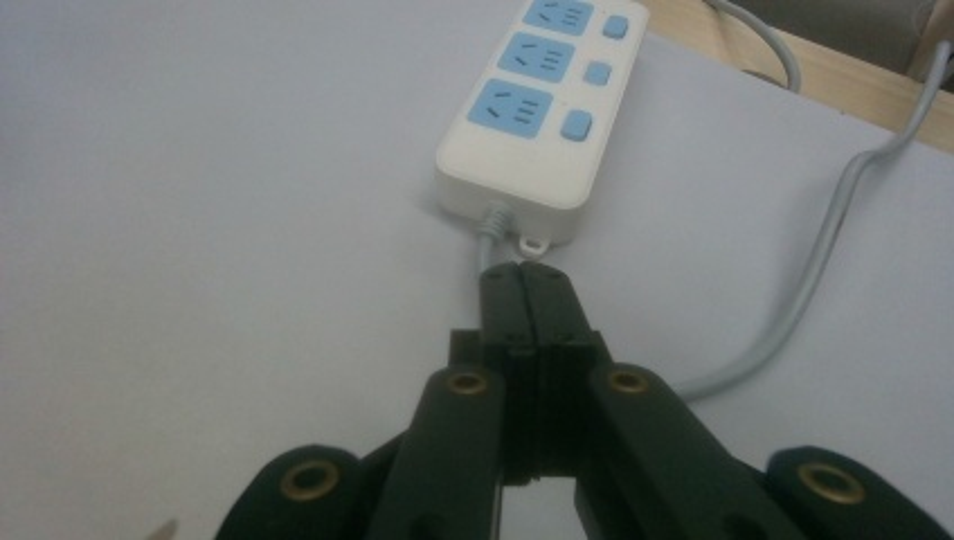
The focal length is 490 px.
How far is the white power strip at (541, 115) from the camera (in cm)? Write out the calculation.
Physical span ≈ 6.9 cm
Endpoints: (472, 92), (607, 137)
Span in the image = √((607 − 472)² + (137 − 92)²) = 142 px
Distance from the camera = focal length × physical span ÷ span in the image = 490 × 6.9 ÷ 142 = 23.8 cm
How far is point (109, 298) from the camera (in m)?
0.211
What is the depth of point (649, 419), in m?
0.064
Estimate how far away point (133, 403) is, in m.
0.187
